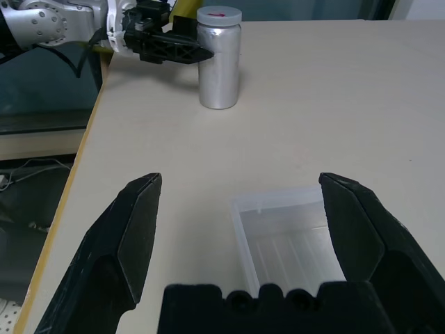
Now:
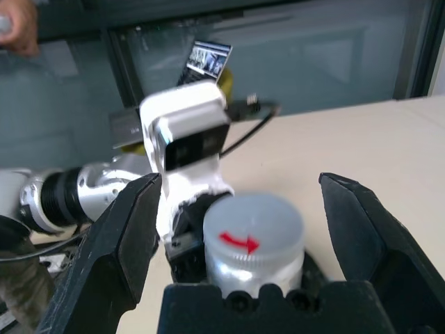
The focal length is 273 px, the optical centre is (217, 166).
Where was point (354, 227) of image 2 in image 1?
on the gripper
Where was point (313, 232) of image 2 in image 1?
[295, 103]
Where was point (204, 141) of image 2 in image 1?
moved
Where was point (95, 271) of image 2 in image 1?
on the gripper
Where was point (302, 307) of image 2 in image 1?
on the gripper
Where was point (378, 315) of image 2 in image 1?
on the gripper
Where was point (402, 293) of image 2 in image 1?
on the gripper
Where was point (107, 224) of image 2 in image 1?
on the gripper
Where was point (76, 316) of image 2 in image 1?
on the gripper
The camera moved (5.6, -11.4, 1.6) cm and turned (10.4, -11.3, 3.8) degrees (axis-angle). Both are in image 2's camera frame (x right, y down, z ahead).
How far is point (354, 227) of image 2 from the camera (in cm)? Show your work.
Same point in image 1: it moves with the camera, so can't triangulate
Depth ≈ 9.3 cm
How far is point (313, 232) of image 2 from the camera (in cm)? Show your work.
Same point in image 1: (295, 103)
Lens distortion: small
With the camera's turn undone = (295, 103) rotated by (-10.4, 11.3, -3.8) degrees = (351, 144)
Parallax in y = 144 - 232 = -88 px
Pixels from centre = 144 - 166 = -22 px
Depth = (focal length · move down - pixels from centre · move ahead) / parallax = (273 · (-11.4) - (-22) · 1.6) / (-88) = (-3112.2 - (-35.2)) / (-88) = -3077 / (-88) = 35.0 cm
